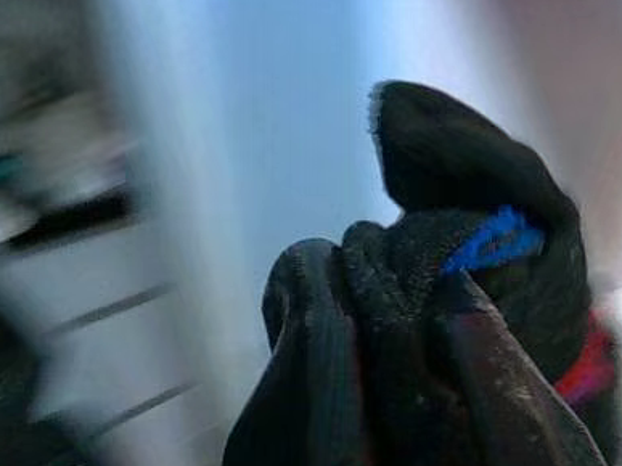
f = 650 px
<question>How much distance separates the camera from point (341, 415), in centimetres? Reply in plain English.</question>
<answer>The camera's distance to point (341, 415) comes out to 6.1 cm.</answer>
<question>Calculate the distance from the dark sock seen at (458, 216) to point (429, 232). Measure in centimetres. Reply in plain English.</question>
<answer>distance from the dark sock seen at (458, 216) to point (429, 232) is roughly 0.9 cm</answer>
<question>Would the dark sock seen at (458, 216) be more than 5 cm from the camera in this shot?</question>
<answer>yes</answer>
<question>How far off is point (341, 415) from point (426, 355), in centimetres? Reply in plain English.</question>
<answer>The direct distance between point (426, 355) and point (341, 415) works out to 1.3 cm.</answer>
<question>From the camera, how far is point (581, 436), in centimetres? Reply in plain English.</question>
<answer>Point (581, 436) appears at a camera distance of 6.2 cm.</answer>
